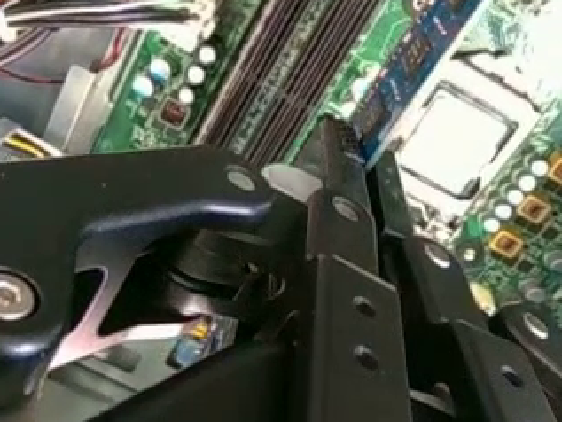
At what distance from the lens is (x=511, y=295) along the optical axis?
299 millimetres

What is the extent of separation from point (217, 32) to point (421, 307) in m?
0.17

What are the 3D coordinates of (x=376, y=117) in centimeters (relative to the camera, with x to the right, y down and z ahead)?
(2.3, -2.2, 16.8)

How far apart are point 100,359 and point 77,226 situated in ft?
0.91

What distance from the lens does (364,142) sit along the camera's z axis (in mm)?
168

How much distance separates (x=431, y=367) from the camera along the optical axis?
4.14 inches

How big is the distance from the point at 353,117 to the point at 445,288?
71 mm

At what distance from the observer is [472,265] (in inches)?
11.57

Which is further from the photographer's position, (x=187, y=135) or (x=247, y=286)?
(x=187, y=135)

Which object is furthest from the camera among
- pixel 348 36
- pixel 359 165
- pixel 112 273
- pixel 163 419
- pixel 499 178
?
pixel 499 178

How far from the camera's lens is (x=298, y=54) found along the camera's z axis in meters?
0.25

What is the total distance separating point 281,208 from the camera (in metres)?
0.13

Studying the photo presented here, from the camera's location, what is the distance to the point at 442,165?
267mm

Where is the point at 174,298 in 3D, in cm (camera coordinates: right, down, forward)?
(-1.7, 1.4, 11.4)

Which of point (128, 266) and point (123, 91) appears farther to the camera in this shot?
point (123, 91)

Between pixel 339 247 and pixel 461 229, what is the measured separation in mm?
183

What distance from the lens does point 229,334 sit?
4.63 inches

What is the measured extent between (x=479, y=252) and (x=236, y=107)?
0.383 ft

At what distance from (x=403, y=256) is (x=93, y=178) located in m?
0.06

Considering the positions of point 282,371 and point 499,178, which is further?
point 499,178

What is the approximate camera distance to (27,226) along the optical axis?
3.37 inches

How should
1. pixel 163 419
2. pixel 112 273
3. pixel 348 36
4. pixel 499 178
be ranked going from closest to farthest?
pixel 163 419, pixel 112 273, pixel 348 36, pixel 499 178

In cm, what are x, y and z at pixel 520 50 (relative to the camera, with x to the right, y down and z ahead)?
(8.6, -5.7, 25.1)
